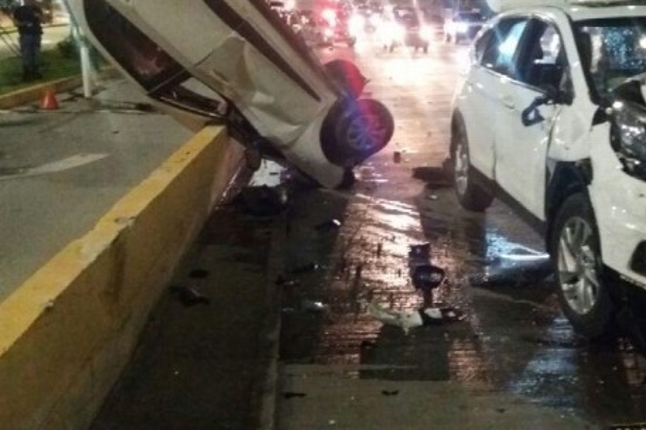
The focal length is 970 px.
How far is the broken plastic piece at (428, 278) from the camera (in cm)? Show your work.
Endpoints: (411, 276), (445, 276)
Real size ≈ 23.5 cm
Size in pixels = 445 − 411 = 34 px
Depth = focal length × real size ÷ size in pixels = 970 × 23.5 ÷ 34 = 670.4 cm
